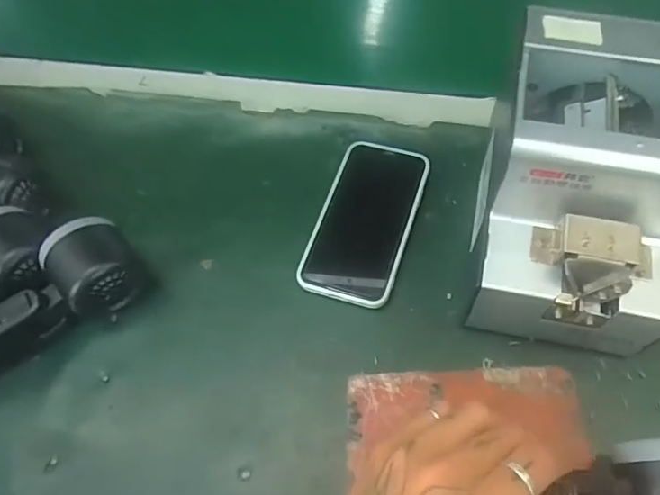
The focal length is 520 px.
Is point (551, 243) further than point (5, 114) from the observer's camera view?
No

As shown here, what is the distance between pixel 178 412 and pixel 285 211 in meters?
0.177

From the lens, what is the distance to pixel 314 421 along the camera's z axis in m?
0.365

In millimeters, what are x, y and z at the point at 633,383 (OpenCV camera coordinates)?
(215, 97, 351)

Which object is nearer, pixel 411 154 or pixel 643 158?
pixel 643 158

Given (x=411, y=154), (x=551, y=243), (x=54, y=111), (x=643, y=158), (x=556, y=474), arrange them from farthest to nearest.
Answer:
1. (x=54, y=111)
2. (x=411, y=154)
3. (x=551, y=243)
4. (x=643, y=158)
5. (x=556, y=474)

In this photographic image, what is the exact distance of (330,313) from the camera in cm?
39.2

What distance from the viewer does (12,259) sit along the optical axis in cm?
39.2

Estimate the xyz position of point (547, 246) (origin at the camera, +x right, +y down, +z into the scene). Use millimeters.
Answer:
(138, -1, 317)

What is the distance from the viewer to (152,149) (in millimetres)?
482

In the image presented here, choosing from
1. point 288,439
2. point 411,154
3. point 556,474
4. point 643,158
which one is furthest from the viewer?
point 411,154

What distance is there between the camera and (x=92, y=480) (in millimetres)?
359

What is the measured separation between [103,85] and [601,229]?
0.472m

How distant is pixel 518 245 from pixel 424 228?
0.112 m

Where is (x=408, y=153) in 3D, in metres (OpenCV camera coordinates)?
(0.069, -0.082, 0.450)

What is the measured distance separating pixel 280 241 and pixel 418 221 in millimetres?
115

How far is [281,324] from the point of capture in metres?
0.395

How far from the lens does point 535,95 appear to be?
0.349 m

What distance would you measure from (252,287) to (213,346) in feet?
0.171

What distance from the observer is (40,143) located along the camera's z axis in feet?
1.592

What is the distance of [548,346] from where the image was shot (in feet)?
1.223

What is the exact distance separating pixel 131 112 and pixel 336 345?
0.978 ft

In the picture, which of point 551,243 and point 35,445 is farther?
point 35,445
